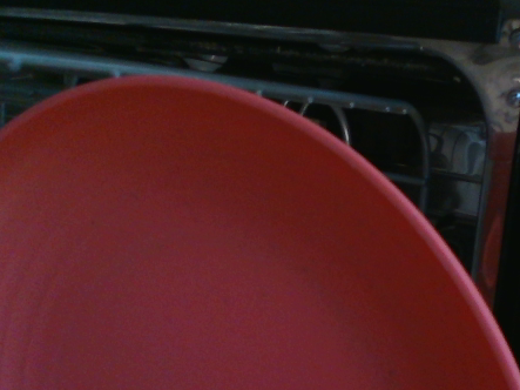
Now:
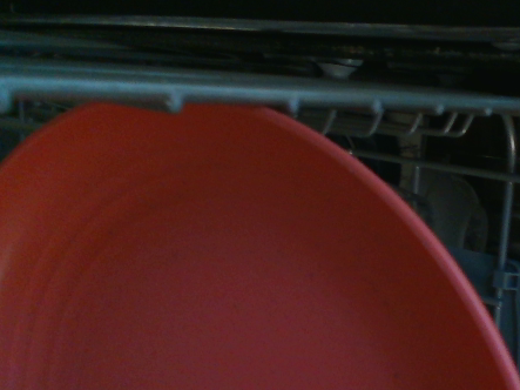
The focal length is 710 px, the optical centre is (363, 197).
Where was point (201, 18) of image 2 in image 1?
[70, 11]
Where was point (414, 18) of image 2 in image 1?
[253, 18]
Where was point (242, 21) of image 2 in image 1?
[106, 15]
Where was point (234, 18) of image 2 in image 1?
[99, 12]
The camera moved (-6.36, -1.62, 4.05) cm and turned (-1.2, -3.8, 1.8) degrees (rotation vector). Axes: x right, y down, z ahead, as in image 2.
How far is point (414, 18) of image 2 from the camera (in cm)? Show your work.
Match in image 1: (253, 18)
Lens distortion: small
Corrected for the turn = (253, 18) rotated by (1.2, 3.8, -1.8) degrees = (295, 6)
Parallax in x = 295 - 414 = -119 px
Pixels from centre = 295 - 363 = -68 px
Depth = (focal length * move right - pixels from centre * move ahead) / parallax = (710 * (-6.36) - (-68) * 4.05) / (-119) = (-4515.6 - (-275.4)) / (-119) = -4240.2 / (-119) = 35.6 cm
